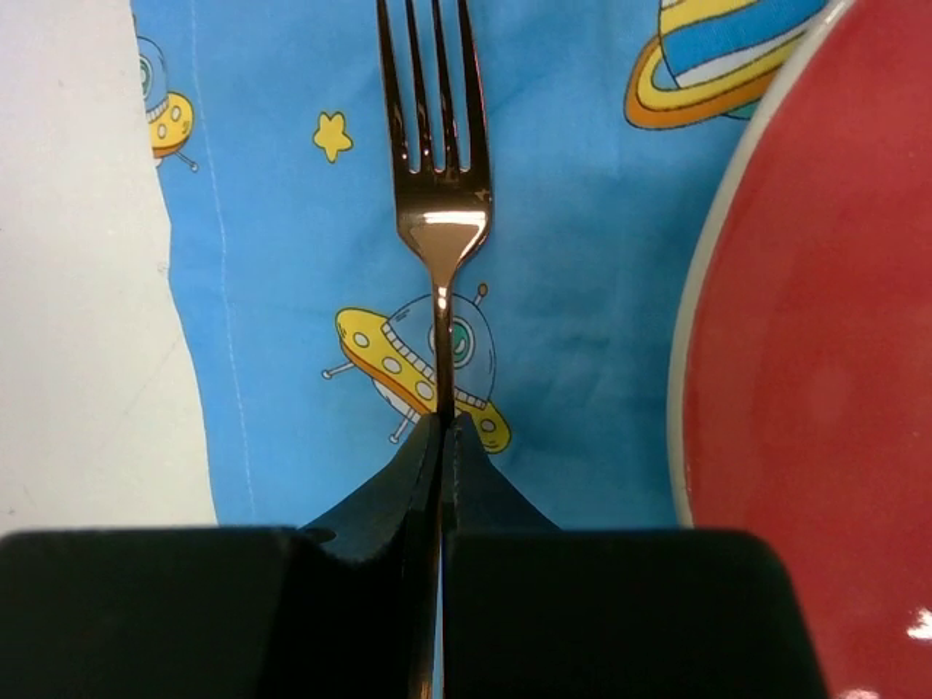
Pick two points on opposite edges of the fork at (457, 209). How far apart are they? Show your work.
Real size: about 2.3 cm
Endpoints: (397, 215), (491, 206)
Size in the image = sqrt((491 - 397)^2 + (215 - 206)^2) = 94 px
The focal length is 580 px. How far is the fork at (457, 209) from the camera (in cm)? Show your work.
Depth = focal length * real size / size in the image = 580 * 2.3 / 94 = 14.2 cm
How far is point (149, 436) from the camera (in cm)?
23.4
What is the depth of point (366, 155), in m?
0.15
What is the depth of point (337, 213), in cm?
15.6
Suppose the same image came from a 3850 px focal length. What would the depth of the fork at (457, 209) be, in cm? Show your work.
Depth = focal length * real size / size in the image = 3850 * 2.3 / 94 = 94.2 cm
